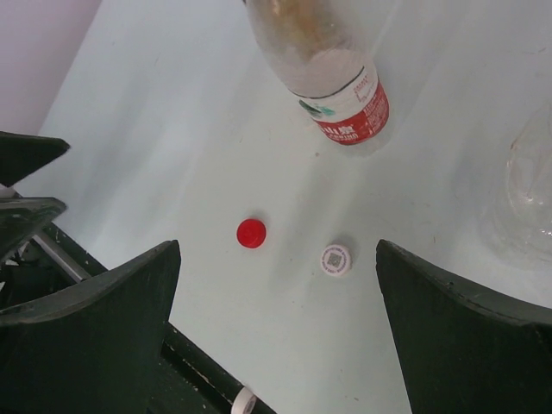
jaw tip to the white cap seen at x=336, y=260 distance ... 17 centimeters.
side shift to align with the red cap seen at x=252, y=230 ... 3 centimeters left.
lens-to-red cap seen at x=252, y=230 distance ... 36 centimeters.
